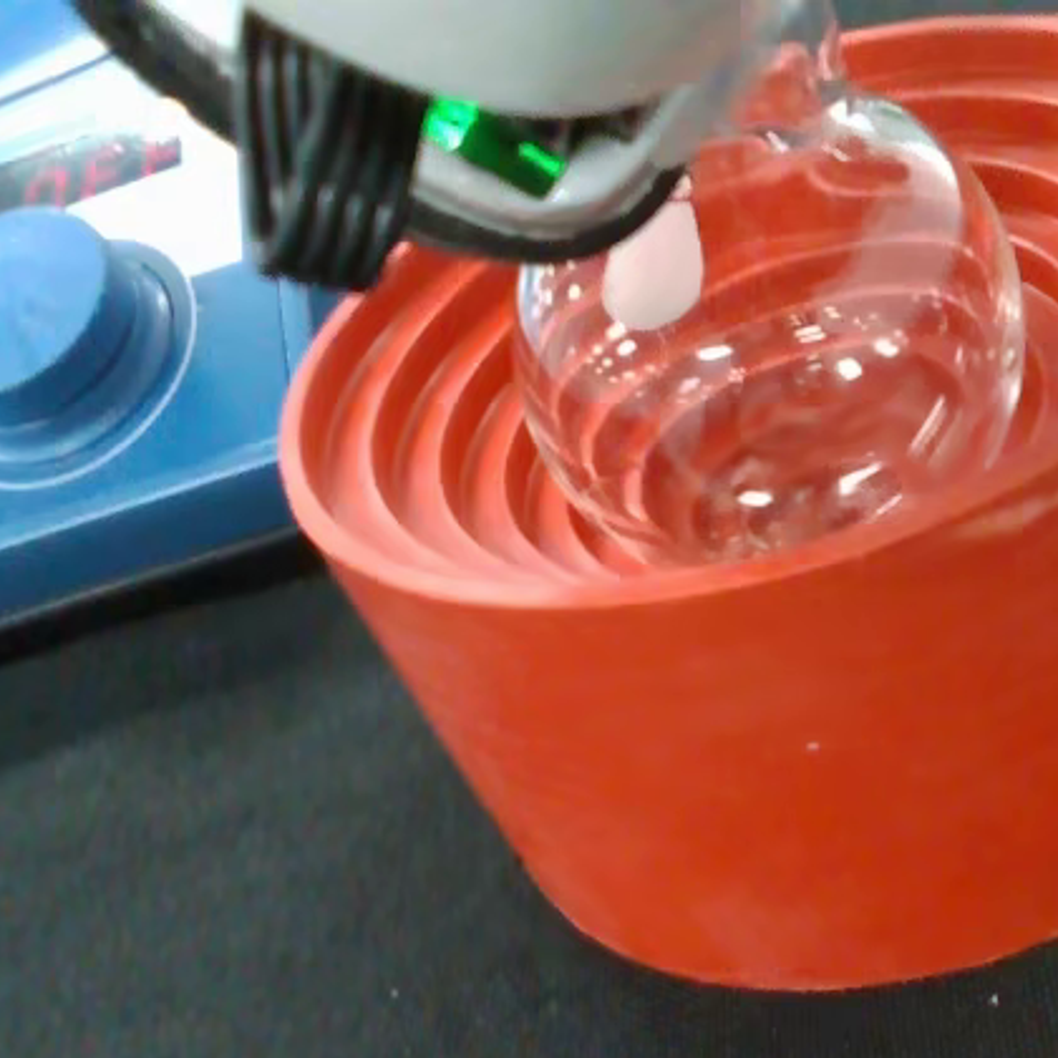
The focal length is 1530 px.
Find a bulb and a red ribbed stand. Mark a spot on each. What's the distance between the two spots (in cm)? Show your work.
Bulb: pixel (792, 358), depth ≈ 14.1 cm
Red ribbed stand: pixel (882, 754), depth ≈ 12.1 cm
Gap in the image plane ≈ 3.5 cm
Depth gap = 14.1 - 12.1 = 2.0 cm
Distance = sqrt(gap in the image plane^2 + depth gap^2) = sqrt(3.5^2 + 2.0^2) = 4.0 cm
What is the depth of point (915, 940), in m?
0.14
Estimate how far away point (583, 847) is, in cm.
13.7
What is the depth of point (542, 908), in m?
0.16
